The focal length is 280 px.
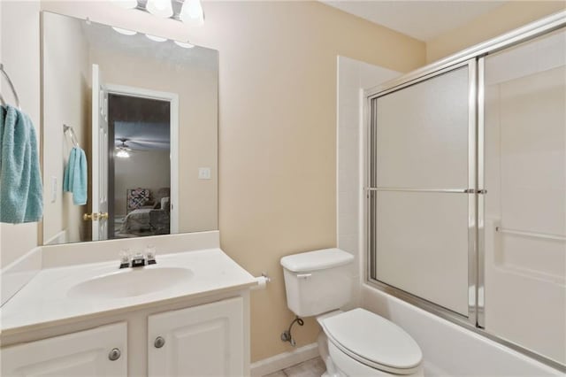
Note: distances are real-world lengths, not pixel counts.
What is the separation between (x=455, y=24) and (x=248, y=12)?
5.25 feet

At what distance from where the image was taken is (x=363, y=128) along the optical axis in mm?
2039

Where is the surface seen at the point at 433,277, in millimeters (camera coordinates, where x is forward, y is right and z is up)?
(1742, 948, -559)

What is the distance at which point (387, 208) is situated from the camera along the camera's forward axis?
77.2 inches

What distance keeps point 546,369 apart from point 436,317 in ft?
1.54

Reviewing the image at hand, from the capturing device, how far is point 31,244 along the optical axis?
3.59 feet

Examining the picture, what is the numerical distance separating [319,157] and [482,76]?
0.96 meters

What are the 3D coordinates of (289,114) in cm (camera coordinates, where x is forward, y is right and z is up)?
(175, 4, 47)

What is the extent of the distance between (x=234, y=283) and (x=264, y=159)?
2.75 feet

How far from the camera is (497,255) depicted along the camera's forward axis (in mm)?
1963

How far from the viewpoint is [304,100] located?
5.92ft

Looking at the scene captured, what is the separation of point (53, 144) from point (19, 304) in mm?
693

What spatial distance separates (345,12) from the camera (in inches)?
77.0

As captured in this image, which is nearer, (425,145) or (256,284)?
(256,284)

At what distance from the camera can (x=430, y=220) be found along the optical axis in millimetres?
1754

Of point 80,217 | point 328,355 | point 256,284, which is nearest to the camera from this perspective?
point 256,284

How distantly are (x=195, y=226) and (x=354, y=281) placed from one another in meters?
1.22

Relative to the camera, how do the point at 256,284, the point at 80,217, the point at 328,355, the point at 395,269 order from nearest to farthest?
the point at 256,284 < the point at 80,217 < the point at 328,355 < the point at 395,269

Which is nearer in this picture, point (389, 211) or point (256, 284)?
point (256, 284)

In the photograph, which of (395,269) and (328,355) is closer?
(328,355)

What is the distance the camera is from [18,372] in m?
0.74

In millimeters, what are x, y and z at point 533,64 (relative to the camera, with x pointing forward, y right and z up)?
(1750, 1584, 785)

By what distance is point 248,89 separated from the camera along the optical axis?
1616mm
